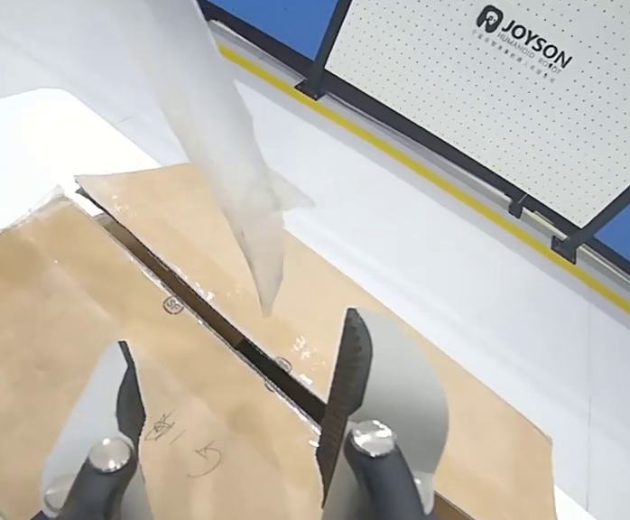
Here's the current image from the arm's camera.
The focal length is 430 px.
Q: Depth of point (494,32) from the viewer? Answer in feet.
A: approximately 7 feet
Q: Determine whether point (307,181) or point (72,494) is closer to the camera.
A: point (72,494)
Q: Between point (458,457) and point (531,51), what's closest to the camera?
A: point (458,457)
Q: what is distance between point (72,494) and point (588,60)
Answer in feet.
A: approximately 8 feet
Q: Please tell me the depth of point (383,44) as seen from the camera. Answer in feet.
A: approximately 7 feet
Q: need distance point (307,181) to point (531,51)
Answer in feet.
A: approximately 4 feet
